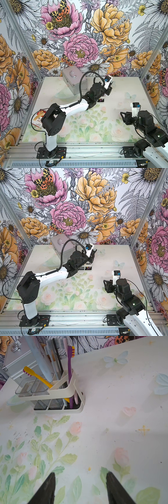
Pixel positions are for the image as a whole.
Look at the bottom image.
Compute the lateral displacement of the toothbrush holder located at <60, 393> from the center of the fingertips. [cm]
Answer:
6.1 cm left
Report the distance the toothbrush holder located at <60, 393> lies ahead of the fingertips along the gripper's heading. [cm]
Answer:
23.4 cm
